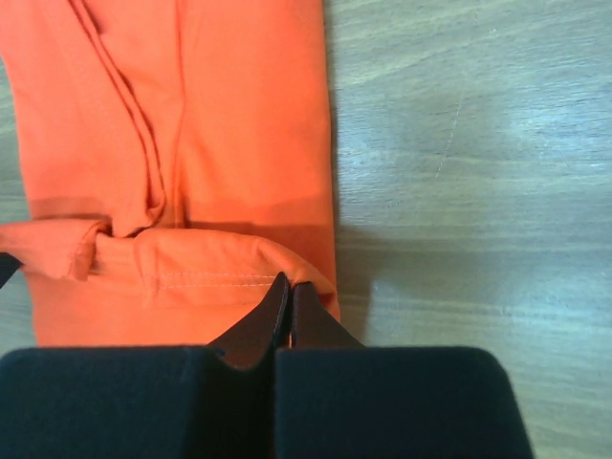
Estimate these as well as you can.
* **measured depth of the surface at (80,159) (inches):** 8.4
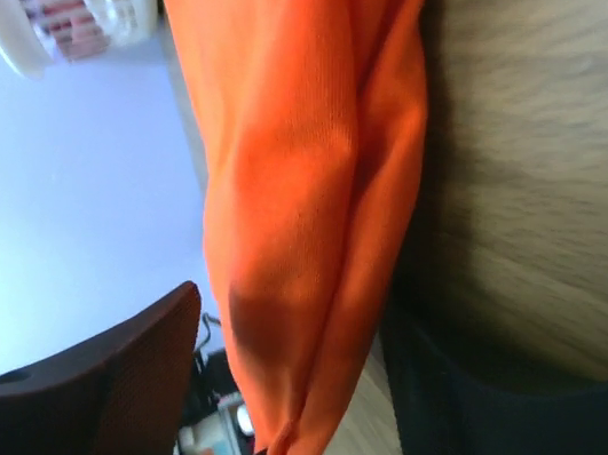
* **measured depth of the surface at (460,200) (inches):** 3.8
